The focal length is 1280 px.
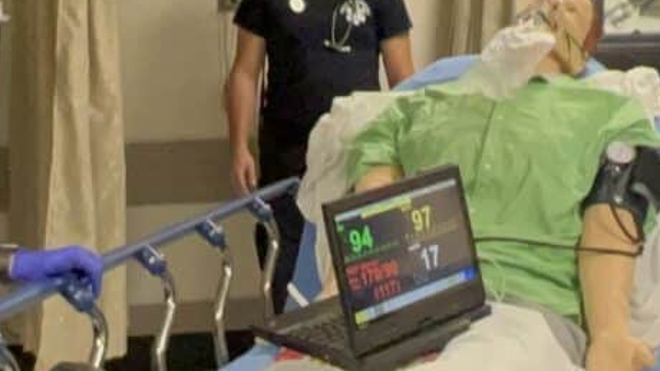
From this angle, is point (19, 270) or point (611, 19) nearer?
point (19, 270)

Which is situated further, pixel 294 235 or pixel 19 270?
pixel 294 235

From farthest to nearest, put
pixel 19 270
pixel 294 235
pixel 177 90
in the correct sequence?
pixel 177 90 → pixel 294 235 → pixel 19 270

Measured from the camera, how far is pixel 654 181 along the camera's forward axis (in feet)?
8.03

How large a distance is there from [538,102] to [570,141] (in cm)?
11

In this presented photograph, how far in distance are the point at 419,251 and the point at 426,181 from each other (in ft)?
0.42

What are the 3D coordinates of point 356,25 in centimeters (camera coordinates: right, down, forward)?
(7, -44, 352)

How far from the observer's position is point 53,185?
348cm

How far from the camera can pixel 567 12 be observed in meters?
2.67

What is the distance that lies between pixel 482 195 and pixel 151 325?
1907 mm

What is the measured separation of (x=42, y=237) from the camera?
3567 mm

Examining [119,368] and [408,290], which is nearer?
[408,290]

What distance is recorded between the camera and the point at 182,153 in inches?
163

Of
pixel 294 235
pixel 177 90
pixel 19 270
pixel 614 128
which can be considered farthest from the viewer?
pixel 177 90

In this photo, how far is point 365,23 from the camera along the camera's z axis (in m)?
3.53

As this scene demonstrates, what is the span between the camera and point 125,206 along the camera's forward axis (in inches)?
151

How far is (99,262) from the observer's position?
194 cm

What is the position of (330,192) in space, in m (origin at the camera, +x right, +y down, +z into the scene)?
(0.00, 0.02, 2.76)

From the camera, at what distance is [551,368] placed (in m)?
2.12

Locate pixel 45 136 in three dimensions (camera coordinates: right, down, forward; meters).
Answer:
(-0.81, -0.14, 3.58)

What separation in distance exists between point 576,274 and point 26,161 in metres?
1.89

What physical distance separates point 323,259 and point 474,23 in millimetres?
1651

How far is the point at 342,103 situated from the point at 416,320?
0.75 m
